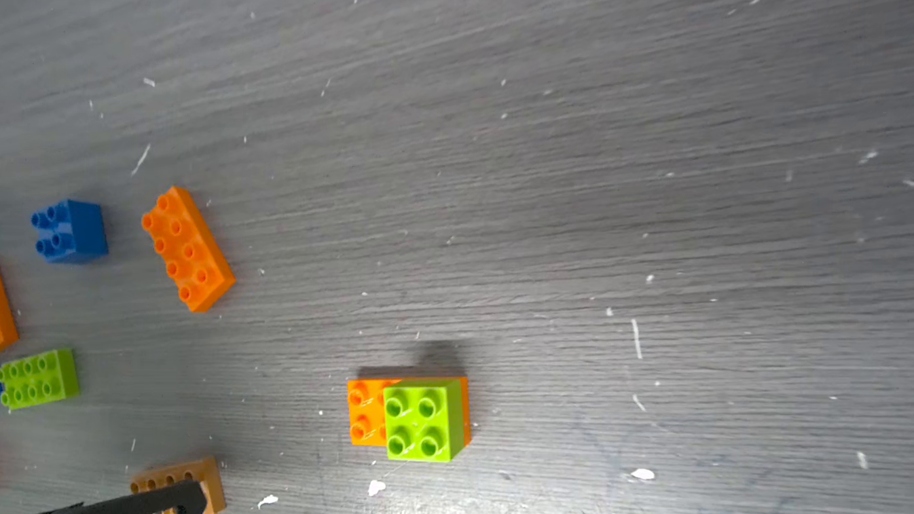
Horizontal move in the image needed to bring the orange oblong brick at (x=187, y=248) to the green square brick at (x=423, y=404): right.
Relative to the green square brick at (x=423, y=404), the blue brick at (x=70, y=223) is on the left in the image.
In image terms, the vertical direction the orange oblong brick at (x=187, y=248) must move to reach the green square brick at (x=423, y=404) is down.
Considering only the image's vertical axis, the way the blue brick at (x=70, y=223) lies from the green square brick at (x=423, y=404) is up.
